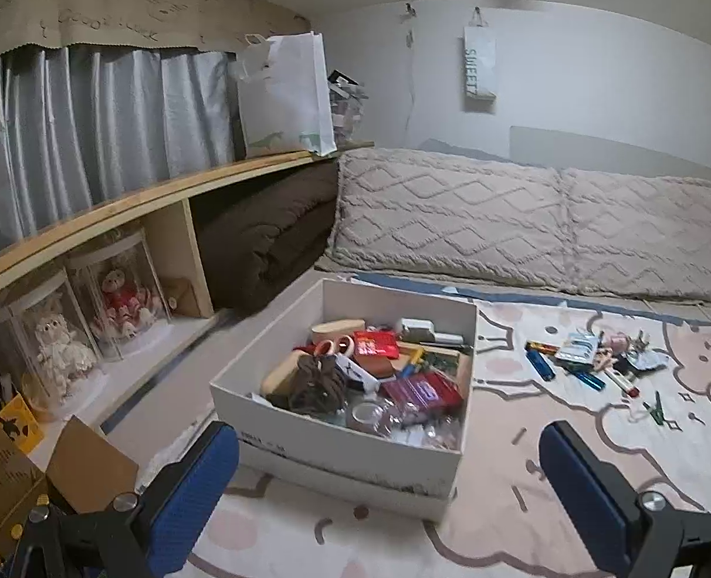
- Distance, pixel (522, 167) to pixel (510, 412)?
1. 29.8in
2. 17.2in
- 1. 29.8in
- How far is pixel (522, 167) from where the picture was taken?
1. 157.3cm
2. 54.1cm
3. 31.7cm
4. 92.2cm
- 4. 92.2cm
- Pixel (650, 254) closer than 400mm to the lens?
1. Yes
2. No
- 2. No
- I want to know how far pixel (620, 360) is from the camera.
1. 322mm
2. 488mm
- 2. 488mm
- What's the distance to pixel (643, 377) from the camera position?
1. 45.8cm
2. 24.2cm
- 1. 45.8cm
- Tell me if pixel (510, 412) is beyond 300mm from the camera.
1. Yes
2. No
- 1. Yes
